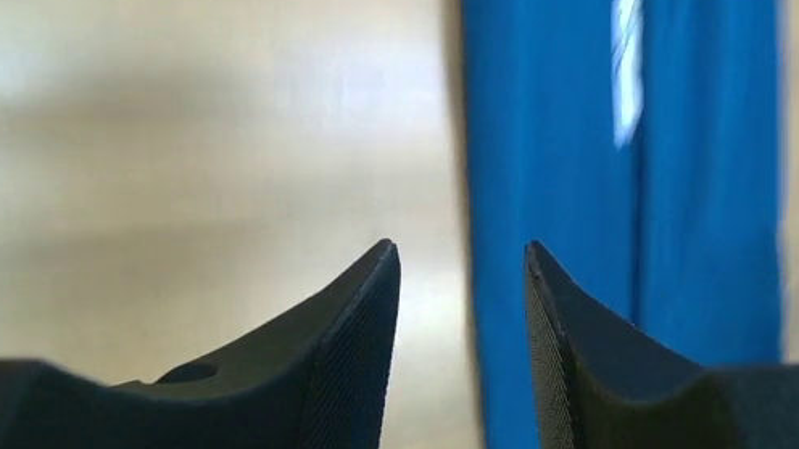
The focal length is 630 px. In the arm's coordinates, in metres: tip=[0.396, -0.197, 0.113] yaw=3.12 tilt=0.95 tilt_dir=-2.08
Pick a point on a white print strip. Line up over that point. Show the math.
White print strip: pixel (629, 4)
Going straight down, the gripper lands at: (321, 212)
Offset right in the picture: about 0.149 m
Offset up in the picture: about 0.089 m
Picture right, in the arm's axes = (cos(yaw), sin(yaw)) = (cos(3.12), sin(3.12)) = (-1.000, 0.022)
Picture up, in the arm's axes = (-sin(yaw), cos(yaw)) = (-0.022, -1.000)
Move = offset right * picture right + offset up * picture up = 0.149 * (-1.000, 0.022) + 0.089 * (-0.022, -1.000) = (-0.151, -0.086) m
Target = tip + move = (0.396, -0.197) + (-0.151, -0.086) = (0.245, -0.283) m
Length of the move = sqrt((-0.151)^2 + (-0.086)^2) = 0.174 m
Lined up already (within 0.02 m)? 0.174 >= 0.02, so no
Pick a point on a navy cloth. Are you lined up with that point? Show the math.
Navy cloth: pixel (658, 205)
Going straight down, the gripper lands at: (321, 212)
Offset right in the picture: about 0.167 m
Offset up in the picture: about -0.007 m
Picture right, in the arm's axes = (cos(yaw), sin(yaw)) = (cos(3.12), sin(3.12)) = (-1.000, 0.022)
Picture up, in the arm's axes = (-sin(yaw), cos(yaw)) = (-0.022, -1.000)
Move = offset right * picture right + offset up * picture up = 0.167 * (-1.000, 0.022) + (-0.007) * (-0.022, -1.000) = (-0.167, 0.011) m
Target = tip + move = (0.396, -0.197) + (-0.167, 0.011) = (0.229, -0.186) m
Length of the move = sqrt((-0.167)^2 + 0.011^2) = 0.167 m
Lined up (within 0.02 m)? 0.167 >= 0.02, so no
